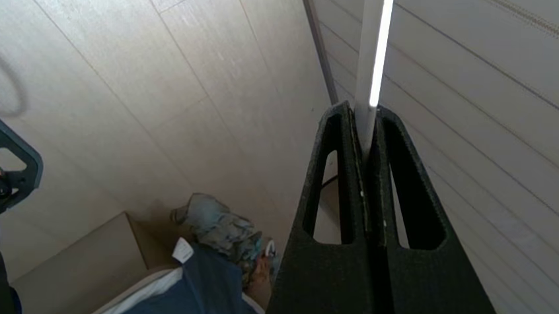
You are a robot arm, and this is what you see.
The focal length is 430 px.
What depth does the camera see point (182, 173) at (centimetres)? Close to 138.1 centimetres.
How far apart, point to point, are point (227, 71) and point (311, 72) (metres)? Just about 0.274 metres.
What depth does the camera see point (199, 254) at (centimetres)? The camera is 122.3 centimetres from point (199, 254).
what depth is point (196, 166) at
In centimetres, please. Estimated at 138.7 centimetres.
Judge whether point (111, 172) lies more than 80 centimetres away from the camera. Yes.
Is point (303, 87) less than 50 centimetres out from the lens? No.
